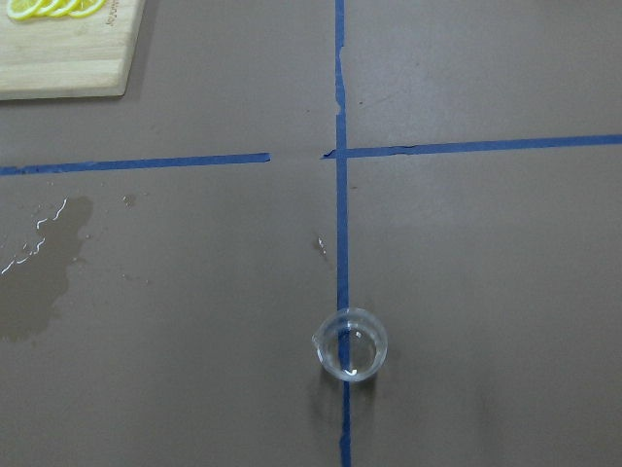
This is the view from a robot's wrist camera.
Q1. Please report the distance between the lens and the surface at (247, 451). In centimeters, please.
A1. around 35.7 centimeters

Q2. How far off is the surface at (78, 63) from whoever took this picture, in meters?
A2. around 0.494 meters

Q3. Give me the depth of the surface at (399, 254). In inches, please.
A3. around 15.7 inches

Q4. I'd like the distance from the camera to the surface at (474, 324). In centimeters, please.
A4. around 37.3 centimeters

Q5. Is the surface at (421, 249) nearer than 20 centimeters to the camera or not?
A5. no

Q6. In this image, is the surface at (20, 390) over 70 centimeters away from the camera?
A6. no

